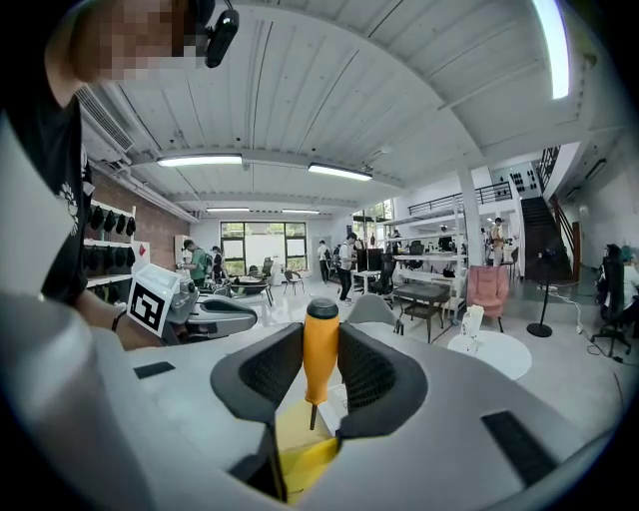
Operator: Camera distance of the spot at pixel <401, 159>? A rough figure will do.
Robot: 2.4 meters
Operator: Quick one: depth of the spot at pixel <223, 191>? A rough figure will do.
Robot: 3.4 meters
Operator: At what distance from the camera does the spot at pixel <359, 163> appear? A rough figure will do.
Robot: 2.7 meters
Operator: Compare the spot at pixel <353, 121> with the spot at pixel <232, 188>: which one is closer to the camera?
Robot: the spot at pixel <353, 121>
